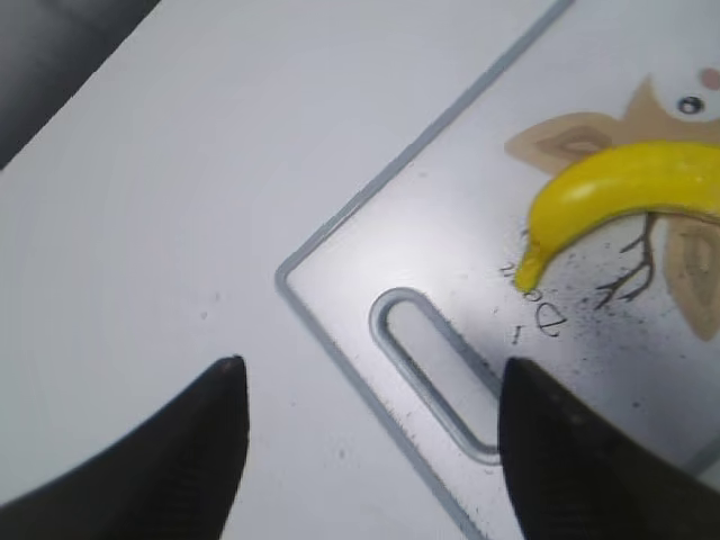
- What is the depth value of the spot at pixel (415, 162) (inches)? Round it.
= 13
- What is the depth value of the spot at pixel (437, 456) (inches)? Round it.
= 12
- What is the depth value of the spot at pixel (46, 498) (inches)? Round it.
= 3
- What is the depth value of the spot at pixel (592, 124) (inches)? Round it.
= 12
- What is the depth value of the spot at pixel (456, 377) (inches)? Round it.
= 12
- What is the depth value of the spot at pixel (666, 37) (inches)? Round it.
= 12
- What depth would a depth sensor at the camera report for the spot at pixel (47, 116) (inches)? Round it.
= 17
